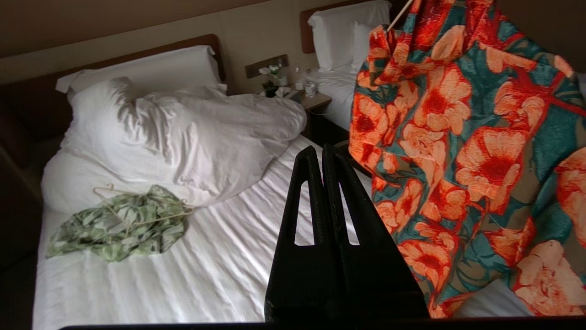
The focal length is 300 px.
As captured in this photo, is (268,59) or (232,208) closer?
(232,208)

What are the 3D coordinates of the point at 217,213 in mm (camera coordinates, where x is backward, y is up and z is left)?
(-1111, -167, 277)

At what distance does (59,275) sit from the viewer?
0.96m

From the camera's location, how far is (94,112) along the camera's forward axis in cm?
110.0

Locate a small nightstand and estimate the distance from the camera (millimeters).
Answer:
(315, 98), 2023 millimeters

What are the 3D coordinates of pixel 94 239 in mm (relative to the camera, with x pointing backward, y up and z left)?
(-1023, -246, 683)

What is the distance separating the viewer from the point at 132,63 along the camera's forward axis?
149.8cm

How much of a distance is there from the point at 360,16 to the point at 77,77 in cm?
186.8

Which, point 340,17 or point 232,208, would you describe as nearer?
point 232,208

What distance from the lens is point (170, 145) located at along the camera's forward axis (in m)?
1.09

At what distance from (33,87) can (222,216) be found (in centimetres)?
117.4

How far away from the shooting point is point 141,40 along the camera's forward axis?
1586mm

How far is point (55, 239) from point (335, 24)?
2.01 m

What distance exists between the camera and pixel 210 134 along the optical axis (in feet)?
3.69

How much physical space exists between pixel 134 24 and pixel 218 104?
2.607ft

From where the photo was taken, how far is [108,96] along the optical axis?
1.12m

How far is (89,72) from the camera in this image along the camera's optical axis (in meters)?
1.44

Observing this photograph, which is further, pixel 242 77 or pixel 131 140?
pixel 242 77
